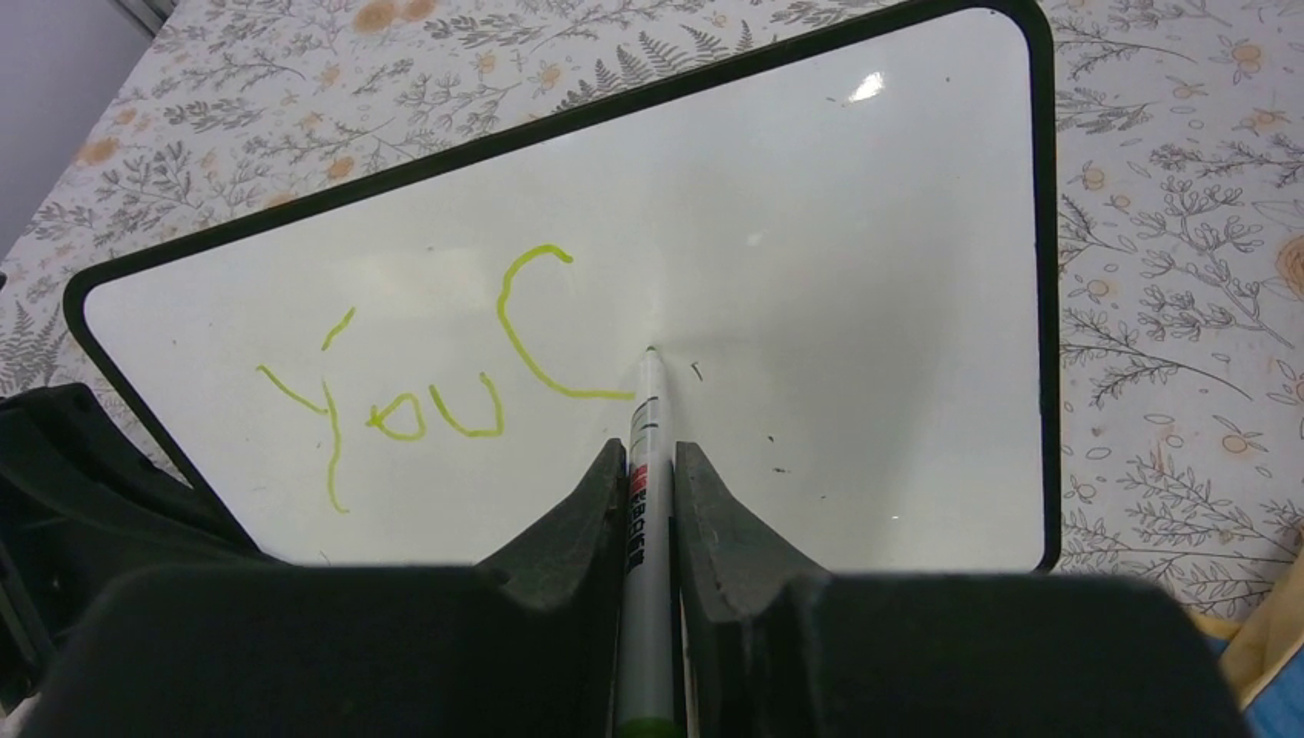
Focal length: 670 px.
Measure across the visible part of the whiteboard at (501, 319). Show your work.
True size ≈ 29.7 cm
Endpoints: (92, 344), (1036, 287)
Apparent size = √((1036 − 92)² + (344 − 287)²) = 946 px
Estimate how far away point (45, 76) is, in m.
0.572
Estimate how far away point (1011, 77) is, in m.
0.168
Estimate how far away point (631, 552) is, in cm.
10.8
